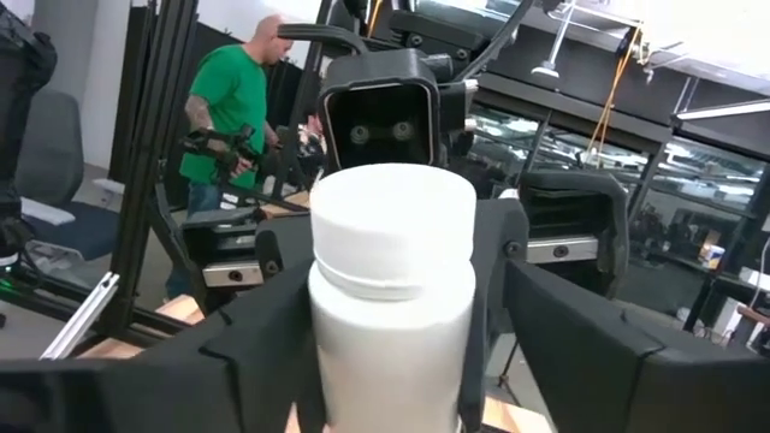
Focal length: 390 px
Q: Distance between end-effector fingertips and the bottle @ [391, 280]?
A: About 0.036 metres
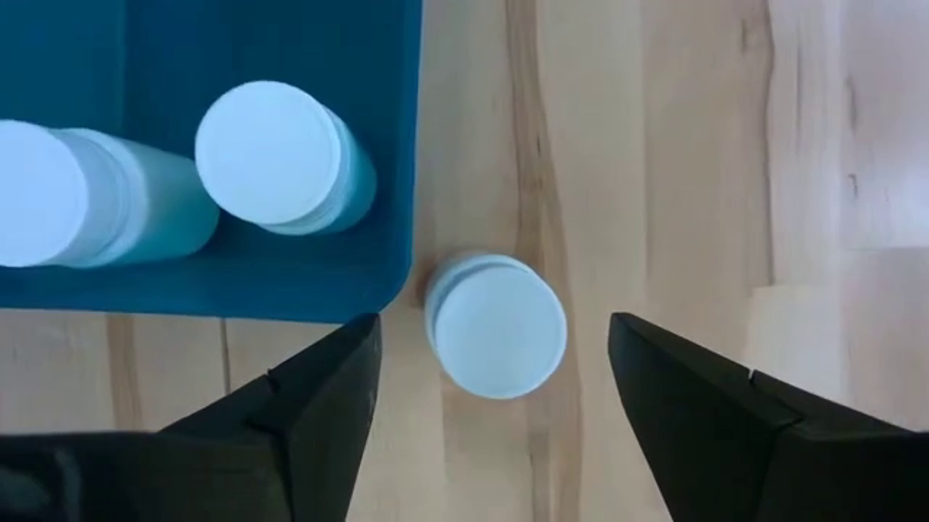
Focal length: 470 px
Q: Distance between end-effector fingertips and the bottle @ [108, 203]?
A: About 0.109 metres
